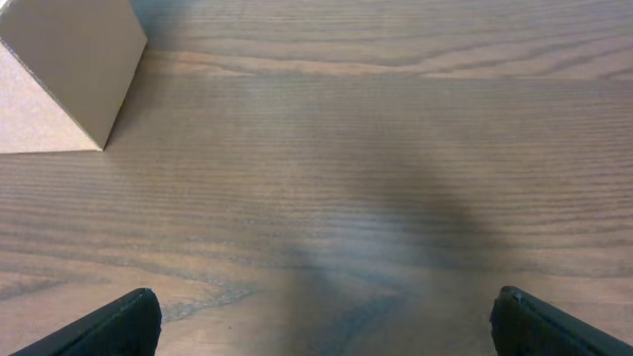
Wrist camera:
Query: Would moving the gripper 7 cm in its pointing direction leave it still before the box at x=65, y=43? (yes/no)
Result: yes
Query: how much sideways and how much vertical for the gripper to target the box at x=65, y=43
In cm, please. A rough figure will do. Leave out the unit. Use signs: + is left and down.
Result: +16, -7
